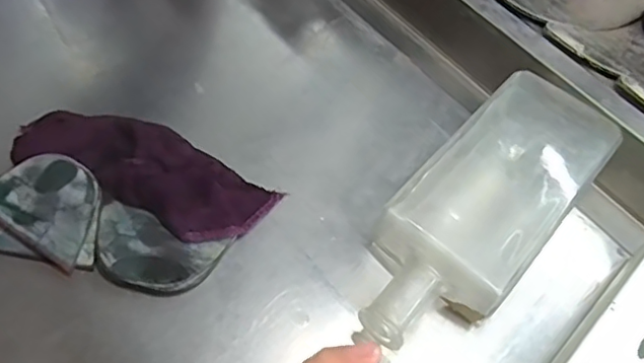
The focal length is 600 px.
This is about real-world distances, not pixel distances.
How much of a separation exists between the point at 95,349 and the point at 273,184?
0.16m

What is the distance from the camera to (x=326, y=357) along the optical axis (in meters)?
0.21

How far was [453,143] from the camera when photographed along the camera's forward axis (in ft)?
1.32

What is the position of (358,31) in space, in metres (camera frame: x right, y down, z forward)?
(0.032, -0.130, 0.516)

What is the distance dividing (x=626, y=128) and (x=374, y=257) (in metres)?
0.20

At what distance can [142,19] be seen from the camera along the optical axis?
518 mm

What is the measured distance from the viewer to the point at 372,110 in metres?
0.47

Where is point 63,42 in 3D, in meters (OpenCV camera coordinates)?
(-0.212, -0.115, 0.488)

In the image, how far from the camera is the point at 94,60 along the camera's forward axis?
48.8 cm

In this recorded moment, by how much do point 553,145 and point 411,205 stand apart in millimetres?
114

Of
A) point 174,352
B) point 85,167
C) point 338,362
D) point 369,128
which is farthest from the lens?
point 369,128

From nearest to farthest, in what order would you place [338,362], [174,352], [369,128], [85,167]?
[338,362] → [174,352] → [85,167] → [369,128]

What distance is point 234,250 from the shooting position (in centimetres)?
39.3

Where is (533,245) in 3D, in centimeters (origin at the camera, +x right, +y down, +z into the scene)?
(13.0, 3.9, 36.5)

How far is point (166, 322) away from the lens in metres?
0.36

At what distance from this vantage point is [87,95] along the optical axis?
47.6cm

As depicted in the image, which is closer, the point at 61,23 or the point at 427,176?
the point at 427,176

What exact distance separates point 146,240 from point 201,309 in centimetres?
5.8

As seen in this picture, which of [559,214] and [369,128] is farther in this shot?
[369,128]

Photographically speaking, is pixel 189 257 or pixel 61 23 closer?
pixel 189 257

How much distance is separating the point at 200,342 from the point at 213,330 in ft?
0.03

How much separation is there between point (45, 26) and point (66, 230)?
0.21 meters

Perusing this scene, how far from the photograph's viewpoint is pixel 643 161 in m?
0.42
